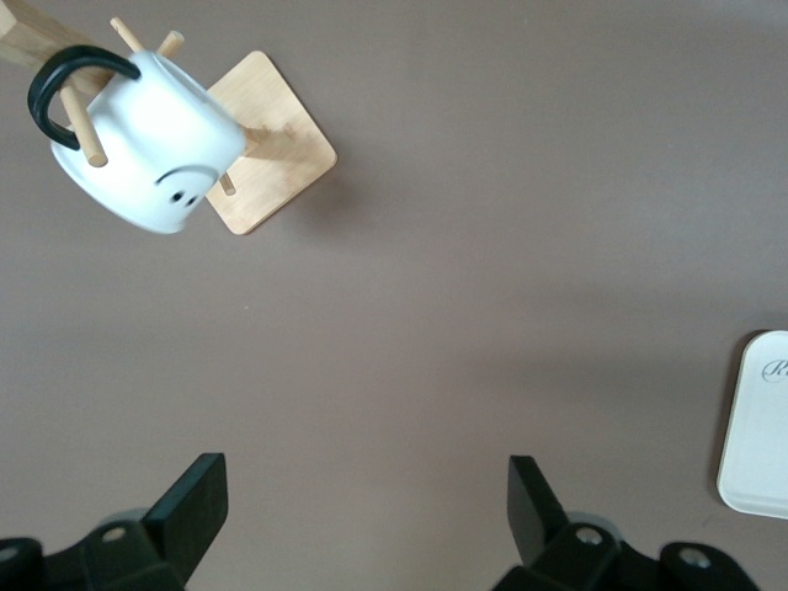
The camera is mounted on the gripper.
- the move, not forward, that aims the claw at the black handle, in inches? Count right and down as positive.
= -6.8, -7.4
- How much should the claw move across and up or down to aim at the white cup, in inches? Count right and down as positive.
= -5.2, -5.9
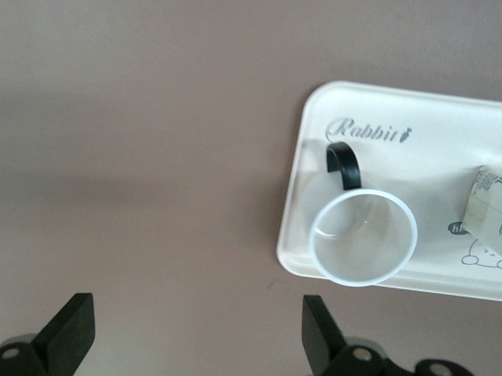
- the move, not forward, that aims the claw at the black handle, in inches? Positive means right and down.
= 4.6, -2.6
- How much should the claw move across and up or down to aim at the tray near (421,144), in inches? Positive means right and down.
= 8.7, -3.2
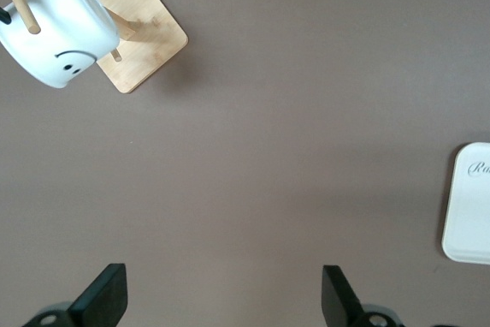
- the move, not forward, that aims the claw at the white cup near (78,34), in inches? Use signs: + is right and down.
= -6.2, -6.7
